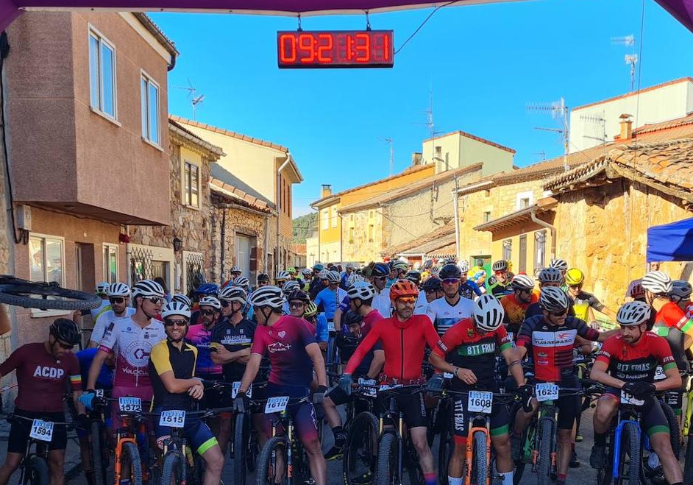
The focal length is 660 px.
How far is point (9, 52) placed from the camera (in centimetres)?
964

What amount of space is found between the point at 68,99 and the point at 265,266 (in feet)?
67.5

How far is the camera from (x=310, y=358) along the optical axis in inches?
229

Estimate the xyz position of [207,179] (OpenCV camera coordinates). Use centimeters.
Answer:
(-452, -203, 2165)

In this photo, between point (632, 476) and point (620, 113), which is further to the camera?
point (620, 113)

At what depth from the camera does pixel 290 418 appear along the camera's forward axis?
18.1 feet

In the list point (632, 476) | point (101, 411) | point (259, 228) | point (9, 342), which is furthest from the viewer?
point (259, 228)

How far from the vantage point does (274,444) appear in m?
5.12

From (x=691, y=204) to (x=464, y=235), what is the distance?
2642 centimetres

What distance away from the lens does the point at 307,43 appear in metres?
5.70

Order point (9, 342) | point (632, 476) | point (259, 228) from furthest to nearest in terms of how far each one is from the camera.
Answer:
point (259, 228), point (9, 342), point (632, 476)

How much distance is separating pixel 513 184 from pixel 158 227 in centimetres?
2055

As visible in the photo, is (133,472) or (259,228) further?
(259,228)

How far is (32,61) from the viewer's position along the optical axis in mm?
9692

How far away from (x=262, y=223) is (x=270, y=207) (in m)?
2.32

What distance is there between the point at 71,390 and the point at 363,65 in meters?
3.79

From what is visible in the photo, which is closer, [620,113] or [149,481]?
[149,481]

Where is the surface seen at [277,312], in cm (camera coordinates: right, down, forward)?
(-62, 63, 596)

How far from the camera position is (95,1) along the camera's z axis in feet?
18.4

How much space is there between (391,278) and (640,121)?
2797cm

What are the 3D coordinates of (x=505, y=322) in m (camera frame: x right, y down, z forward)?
(2.14, 1.09, 8.87)

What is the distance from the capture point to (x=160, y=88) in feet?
48.0

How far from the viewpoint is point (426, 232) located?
4946 cm
